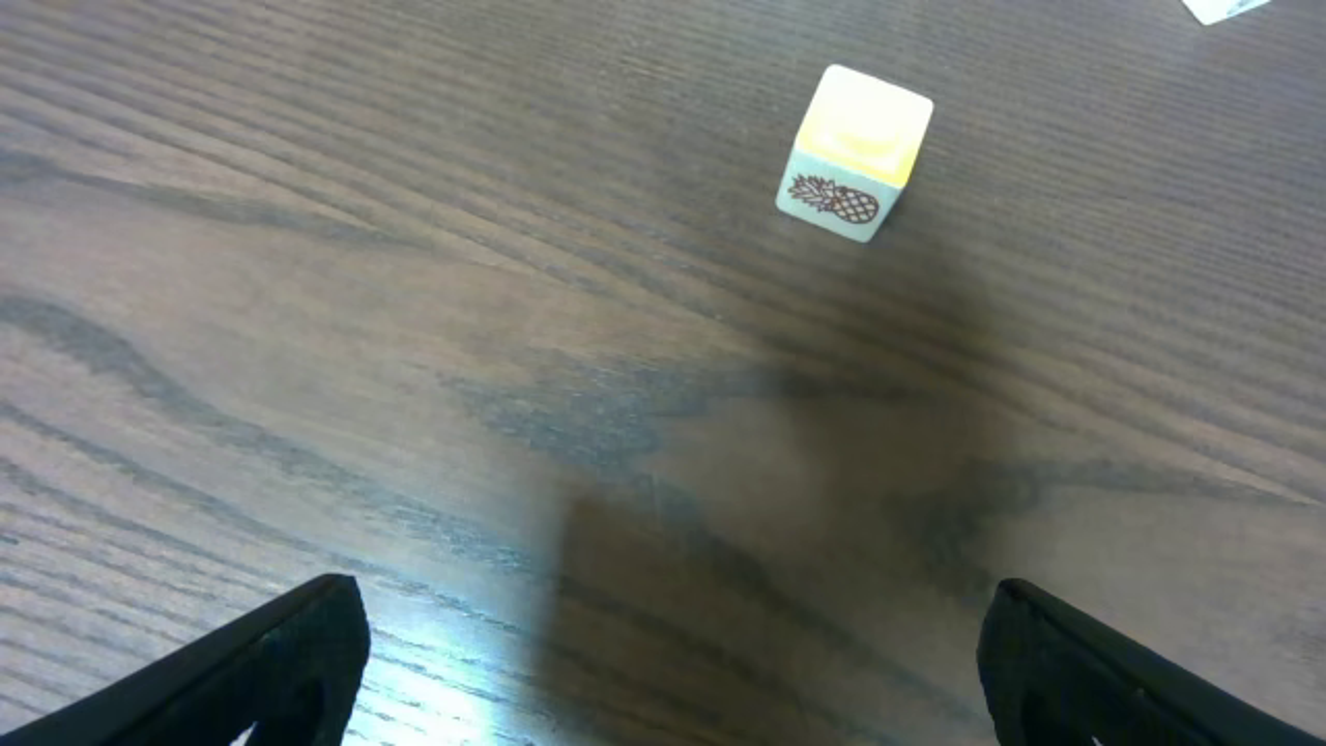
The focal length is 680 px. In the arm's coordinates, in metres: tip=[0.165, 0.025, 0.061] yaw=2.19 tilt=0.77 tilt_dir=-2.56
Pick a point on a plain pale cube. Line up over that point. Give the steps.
Plain pale cube: at (867, 117)
Where the gripper would land: (653, 603)
Offset right in the image ≈ 0.052 m
Offset up in the image ≈ 0.118 m
Image right, in the arm's axes = (cos(yaw), sin(yaw)) = (cos(2.19), sin(2.19)) = (-0.580, 0.814)
Image up, in the arm's axes = (-sin(yaw), cos(yaw)) = (-0.814, -0.580)
Move = offset right × image right + offset up × image up = 0.052 × (-0.580, 0.814) + 0.118 × (-0.814, -0.580) = (-0.126, -0.026) m
Target = tip + move = (0.165, 0.025) + (-0.126, -0.026) = (0.039, -0.001) m
Distance to move = √((-0.126)² + (-0.026)²) = 0.129 m
Lined up before moving (within 0.02 m)? 0.129 ≥ 0.02, so no
